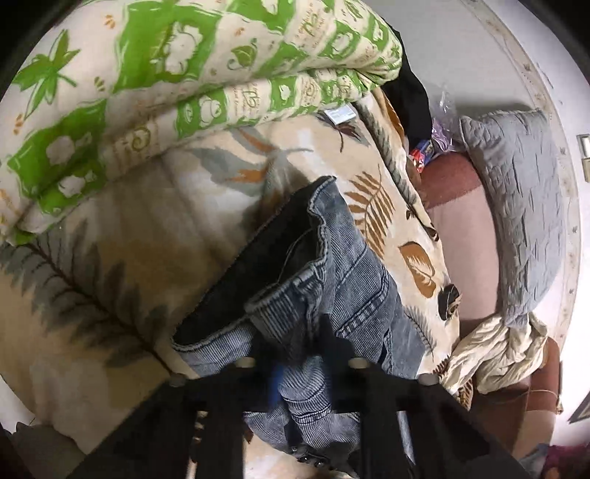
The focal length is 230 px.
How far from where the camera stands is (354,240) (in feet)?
0.586

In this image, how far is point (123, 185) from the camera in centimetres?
11.3

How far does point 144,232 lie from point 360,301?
163 mm

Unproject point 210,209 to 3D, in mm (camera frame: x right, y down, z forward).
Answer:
(-64, -36, 153)

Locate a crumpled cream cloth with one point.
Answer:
[491,353]

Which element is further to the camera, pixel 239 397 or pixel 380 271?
pixel 380 271

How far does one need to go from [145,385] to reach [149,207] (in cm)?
11.8

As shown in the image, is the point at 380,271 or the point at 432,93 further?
the point at 432,93

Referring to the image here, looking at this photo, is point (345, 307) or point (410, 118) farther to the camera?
point (410, 118)

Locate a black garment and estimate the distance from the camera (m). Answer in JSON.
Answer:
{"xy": [412, 92], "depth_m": 0.333}

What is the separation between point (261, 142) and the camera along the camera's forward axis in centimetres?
19.4

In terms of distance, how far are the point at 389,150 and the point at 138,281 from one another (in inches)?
15.85

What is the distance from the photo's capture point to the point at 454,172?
42.5 centimetres

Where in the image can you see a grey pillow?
[516,206]

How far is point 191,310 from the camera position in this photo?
0.442 feet

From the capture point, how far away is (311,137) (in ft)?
0.794

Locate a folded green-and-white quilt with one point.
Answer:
(184, 74)

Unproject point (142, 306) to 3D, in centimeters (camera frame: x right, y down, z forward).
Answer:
(-9.7, 2.9, 11.4)

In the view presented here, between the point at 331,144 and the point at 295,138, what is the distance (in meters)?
0.064

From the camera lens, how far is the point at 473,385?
1.832 feet

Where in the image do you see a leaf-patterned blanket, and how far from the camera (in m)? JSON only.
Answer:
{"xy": [128, 228], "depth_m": 0.114}

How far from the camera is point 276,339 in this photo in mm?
106
